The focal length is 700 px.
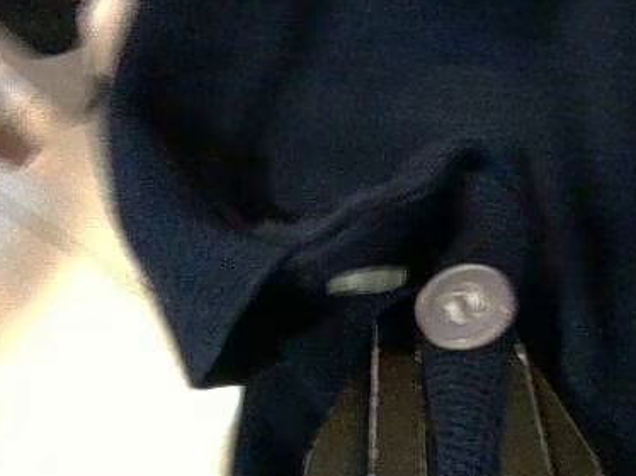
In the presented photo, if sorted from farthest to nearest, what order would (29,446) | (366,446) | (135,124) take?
1. (29,446)
2. (135,124)
3. (366,446)

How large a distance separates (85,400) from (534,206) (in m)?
0.81

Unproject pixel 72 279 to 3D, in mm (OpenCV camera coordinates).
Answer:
(-288, 49, 864)

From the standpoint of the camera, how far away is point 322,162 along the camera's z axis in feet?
0.33

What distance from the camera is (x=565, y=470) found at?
0.07m

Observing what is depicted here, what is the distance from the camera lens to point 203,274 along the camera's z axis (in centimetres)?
8.4

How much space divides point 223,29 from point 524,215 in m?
0.06

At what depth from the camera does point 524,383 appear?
7.4 cm

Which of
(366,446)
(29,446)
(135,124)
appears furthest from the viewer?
(29,446)

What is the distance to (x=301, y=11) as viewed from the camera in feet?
0.36

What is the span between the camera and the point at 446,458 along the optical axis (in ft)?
0.23

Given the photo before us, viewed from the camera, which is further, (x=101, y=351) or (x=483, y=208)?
(x=101, y=351)

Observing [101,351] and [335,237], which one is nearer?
[335,237]

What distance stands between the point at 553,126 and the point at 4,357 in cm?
87.3

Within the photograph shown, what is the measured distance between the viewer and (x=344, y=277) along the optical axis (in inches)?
3.27

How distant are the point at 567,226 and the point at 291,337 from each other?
3.8cm

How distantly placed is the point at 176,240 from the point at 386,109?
0.04 meters

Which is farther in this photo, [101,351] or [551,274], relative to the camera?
[101,351]

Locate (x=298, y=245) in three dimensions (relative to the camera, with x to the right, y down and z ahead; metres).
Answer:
(-0.002, 0.001, 0.081)

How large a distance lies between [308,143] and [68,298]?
0.81 m

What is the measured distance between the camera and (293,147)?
0.10m

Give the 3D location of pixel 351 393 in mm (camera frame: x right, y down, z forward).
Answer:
(4, 17, 78)

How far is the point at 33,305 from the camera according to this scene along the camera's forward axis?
34.08 inches
